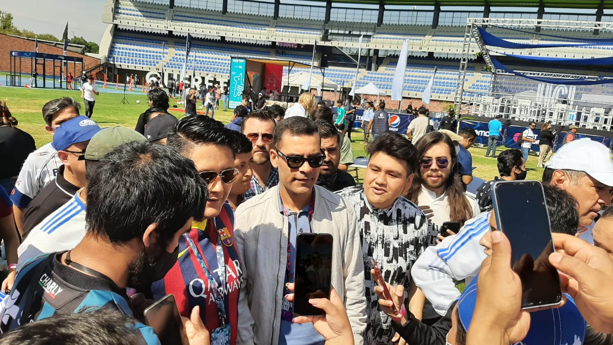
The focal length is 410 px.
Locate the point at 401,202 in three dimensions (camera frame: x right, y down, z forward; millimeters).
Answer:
(655, 207, 2824)

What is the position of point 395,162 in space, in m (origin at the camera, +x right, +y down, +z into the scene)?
(0.61, -0.07, 2.77)

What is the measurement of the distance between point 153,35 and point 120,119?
3759 centimetres

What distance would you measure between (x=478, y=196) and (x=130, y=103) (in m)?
24.1

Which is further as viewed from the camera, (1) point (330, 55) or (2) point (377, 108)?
(1) point (330, 55)

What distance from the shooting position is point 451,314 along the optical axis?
1878 mm

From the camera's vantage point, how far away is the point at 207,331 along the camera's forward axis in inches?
53.4

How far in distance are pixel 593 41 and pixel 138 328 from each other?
33.8m

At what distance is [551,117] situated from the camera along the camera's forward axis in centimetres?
2291

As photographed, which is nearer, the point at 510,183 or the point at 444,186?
the point at 510,183

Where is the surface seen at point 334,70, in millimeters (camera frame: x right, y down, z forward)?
(3279, -11766, 46906)

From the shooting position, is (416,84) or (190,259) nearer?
(190,259)

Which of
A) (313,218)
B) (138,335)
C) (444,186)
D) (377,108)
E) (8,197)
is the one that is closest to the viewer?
(138,335)

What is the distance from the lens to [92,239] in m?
1.31

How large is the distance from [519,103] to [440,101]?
59.8ft

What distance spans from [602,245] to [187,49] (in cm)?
2946

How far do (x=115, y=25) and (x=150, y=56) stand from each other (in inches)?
255

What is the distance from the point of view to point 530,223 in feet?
4.55

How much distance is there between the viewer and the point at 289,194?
2400mm

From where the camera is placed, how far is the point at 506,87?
28.8 metres

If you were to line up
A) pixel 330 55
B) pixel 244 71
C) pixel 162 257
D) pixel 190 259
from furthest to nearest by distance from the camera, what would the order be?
1. pixel 330 55
2. pixel 244 71
3. pixel 190 259
4. pixel 162 257

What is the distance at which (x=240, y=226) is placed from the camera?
2236 millimetres

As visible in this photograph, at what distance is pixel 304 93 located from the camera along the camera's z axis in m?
8.39
